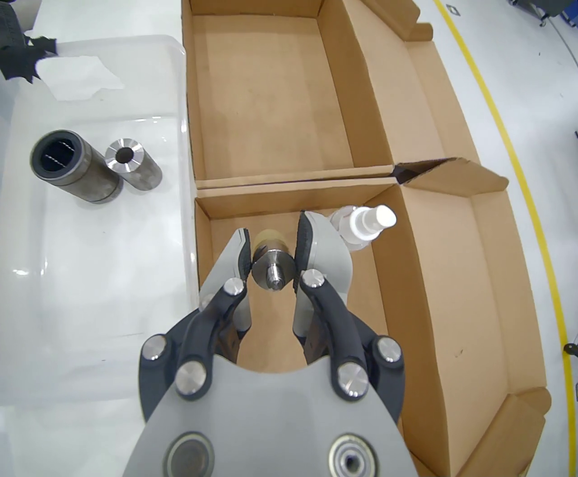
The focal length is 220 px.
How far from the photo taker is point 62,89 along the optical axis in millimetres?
211

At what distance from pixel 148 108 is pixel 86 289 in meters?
0.225

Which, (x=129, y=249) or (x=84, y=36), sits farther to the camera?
(x=84, y=36)

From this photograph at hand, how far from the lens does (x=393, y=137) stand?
24.6 centimetres

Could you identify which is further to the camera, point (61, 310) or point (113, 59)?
point (61, 310)

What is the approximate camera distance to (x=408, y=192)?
0.235 metres

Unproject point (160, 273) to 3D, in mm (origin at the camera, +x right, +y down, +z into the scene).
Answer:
(-138, 49, 243)

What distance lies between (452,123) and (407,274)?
327 mm

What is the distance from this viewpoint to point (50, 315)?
21.8 cm

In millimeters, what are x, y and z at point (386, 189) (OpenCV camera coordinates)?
(121, -47, 247)

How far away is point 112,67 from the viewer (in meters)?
0.202

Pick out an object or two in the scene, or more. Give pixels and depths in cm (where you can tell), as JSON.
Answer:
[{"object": "white spray bottle", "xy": [364, 225], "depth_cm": 15.2}, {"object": "threaded stud", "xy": [271, 270]}]

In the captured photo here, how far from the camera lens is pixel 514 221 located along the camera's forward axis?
317 millimetres

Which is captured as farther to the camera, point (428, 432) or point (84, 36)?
point (84, 36)

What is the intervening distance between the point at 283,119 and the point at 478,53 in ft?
7.122

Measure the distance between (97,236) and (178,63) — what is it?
0.205 metres

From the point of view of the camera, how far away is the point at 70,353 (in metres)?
0.215

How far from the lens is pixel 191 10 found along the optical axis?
302mm
